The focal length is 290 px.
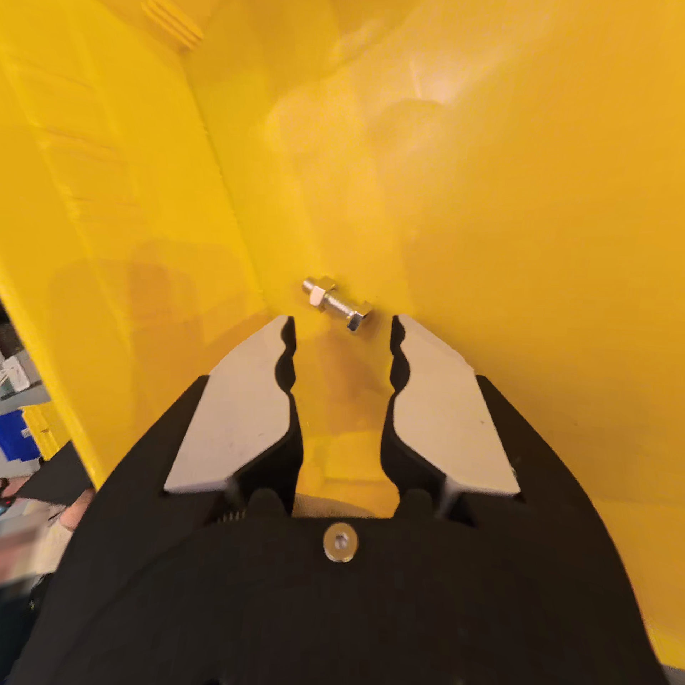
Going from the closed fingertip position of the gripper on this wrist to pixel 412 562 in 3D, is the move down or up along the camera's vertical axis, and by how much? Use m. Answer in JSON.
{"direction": "down", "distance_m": 0.046}

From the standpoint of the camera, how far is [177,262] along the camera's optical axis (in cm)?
13.4

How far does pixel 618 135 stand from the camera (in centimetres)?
9.5

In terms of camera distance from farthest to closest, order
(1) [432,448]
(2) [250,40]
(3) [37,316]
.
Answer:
(2) [250,40] → (3) [37,316] → (1) [432,448]

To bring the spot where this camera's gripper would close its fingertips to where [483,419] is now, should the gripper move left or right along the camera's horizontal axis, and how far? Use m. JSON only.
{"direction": "right", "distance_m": 0.037}

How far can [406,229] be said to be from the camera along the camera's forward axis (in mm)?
131

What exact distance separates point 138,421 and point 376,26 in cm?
18.1

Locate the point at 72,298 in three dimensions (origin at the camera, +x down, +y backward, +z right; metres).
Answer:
(-0.015, -0.101, -0.095)

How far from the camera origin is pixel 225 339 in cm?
14.9

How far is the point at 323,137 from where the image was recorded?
0.442 feet

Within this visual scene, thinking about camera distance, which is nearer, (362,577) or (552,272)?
(362,577)

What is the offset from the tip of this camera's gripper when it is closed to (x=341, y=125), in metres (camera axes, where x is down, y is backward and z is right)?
(-0.088, 0.013, -0.001)

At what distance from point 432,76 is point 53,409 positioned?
1837 millimetres

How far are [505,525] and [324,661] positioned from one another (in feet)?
0.12

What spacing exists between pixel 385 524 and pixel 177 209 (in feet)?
0.51

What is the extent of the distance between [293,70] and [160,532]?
7.03 inches

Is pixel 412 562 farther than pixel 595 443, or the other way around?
pixel 595 443

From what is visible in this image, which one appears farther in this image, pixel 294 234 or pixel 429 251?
pixel 294 234

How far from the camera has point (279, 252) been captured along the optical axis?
0.16 metres

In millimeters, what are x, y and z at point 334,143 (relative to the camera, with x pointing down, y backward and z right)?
(-92, -133, -4)

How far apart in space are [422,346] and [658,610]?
0.17 meters

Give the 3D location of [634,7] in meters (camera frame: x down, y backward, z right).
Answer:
(-0.100, -0.086, 0.087)

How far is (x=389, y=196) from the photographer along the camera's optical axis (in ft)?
0.43

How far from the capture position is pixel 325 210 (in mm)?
144

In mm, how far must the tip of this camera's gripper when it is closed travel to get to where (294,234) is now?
56

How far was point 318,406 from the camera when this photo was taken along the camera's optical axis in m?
0.18

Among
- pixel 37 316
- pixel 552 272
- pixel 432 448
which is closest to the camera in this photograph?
pixel 432 448
